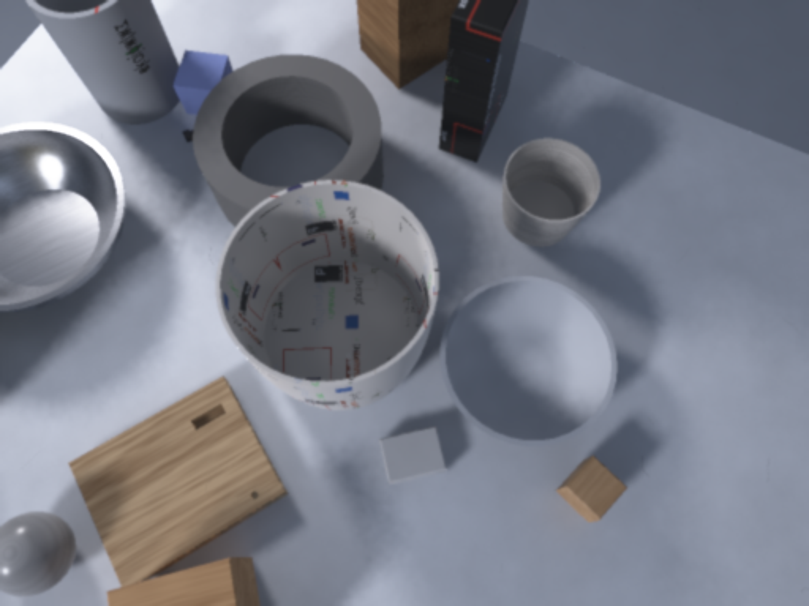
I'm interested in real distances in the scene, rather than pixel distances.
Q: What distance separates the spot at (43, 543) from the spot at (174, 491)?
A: 6 centimetres.
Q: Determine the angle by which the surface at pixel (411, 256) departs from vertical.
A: 3 degrees.
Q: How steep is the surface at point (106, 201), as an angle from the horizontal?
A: 45 degrees.
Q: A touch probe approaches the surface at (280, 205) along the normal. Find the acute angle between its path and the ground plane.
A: 1 degree.
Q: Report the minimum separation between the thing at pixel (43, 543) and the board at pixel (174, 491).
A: 1 centimetre.
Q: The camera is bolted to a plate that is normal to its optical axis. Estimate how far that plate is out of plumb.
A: 69 degrees.
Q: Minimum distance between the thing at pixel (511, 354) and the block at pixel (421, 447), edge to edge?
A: 2 centimetres.
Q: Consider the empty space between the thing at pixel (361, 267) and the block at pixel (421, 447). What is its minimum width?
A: 2 centimetres.
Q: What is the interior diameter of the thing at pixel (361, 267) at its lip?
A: 10 centimetres.
